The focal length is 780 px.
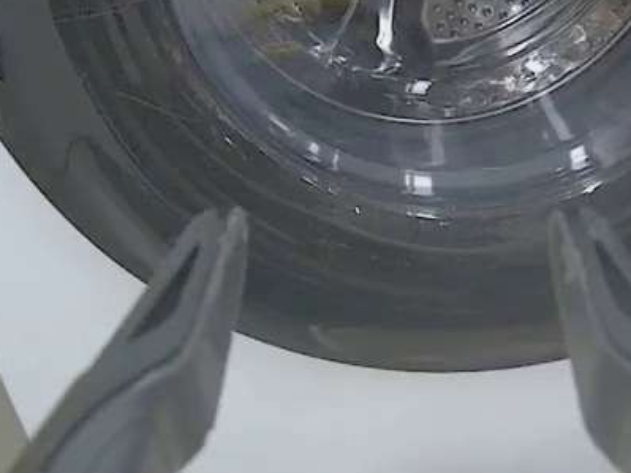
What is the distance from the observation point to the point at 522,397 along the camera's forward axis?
0.551 metres

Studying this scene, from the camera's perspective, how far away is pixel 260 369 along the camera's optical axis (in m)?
0.537

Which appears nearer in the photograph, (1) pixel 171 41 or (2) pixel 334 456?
(1) pixel 171 41

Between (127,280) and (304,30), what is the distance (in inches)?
7.36

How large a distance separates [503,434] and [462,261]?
0.194m

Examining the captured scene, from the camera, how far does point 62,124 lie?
0.398 meters

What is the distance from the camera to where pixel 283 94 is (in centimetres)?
44.2

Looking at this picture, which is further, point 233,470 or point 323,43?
point 233,470

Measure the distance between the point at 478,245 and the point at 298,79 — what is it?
5.56 inches

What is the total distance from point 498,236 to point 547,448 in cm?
22.5

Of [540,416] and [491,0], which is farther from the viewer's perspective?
[540,416]

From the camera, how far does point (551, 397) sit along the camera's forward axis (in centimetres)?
55.0

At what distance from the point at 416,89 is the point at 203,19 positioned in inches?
5.10

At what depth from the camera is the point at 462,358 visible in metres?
0.467

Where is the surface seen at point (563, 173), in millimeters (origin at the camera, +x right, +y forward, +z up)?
(147, 449, 37)

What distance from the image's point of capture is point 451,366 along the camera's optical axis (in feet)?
1.546

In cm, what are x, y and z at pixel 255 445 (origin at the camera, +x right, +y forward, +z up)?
(-4.3, 58.4, -15.2)

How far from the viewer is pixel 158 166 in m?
0.416

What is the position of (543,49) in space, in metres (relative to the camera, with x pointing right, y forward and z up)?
(0.134, 0.442, 0.111)

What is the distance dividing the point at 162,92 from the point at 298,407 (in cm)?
25.3

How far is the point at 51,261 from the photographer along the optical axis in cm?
48.4
